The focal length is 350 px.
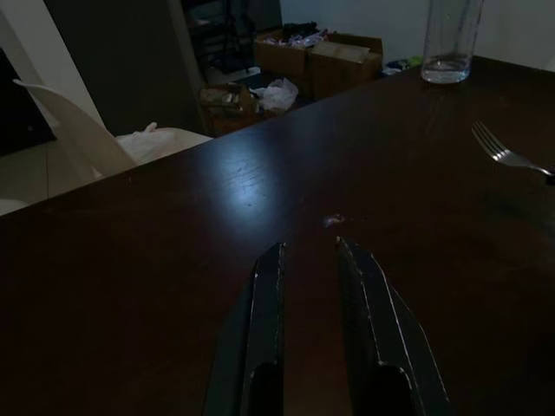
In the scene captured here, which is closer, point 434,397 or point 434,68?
point 434,397

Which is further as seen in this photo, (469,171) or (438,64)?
(438,64)

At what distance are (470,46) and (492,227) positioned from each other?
37.4 centimetres

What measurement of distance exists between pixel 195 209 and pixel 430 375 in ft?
1.219

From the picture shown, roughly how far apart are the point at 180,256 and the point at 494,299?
0.279 m

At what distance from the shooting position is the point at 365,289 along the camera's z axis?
0.082 m

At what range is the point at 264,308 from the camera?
0.079 meters

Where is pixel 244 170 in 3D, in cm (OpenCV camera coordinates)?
(-4.5, -4.8, 46.4)

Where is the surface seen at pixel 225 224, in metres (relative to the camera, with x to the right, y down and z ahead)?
(-0.058, 0.018, 0.387)

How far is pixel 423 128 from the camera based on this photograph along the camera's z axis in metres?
0.487

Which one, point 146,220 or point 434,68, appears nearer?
point 146,220

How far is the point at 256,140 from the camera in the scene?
0.521 metres

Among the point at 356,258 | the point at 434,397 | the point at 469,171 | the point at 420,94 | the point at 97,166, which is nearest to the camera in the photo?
the point at 434,397

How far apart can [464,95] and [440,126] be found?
0.360 ft

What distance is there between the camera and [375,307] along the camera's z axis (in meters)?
0.078

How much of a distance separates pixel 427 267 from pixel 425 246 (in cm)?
2.5

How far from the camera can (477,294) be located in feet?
0.910

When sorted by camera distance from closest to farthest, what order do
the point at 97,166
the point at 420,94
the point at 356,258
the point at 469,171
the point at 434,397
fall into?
the point at 434,397 → the point at 356,258 → the point at 469,171 → the point at 420,94 → the point at 97,166

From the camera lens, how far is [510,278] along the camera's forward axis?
0.284m

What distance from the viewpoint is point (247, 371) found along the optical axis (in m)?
0.066

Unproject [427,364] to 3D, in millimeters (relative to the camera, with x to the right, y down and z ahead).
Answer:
(28, 30, 68)

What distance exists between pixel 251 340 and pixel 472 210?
0.342 meters

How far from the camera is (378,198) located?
0.387 meters
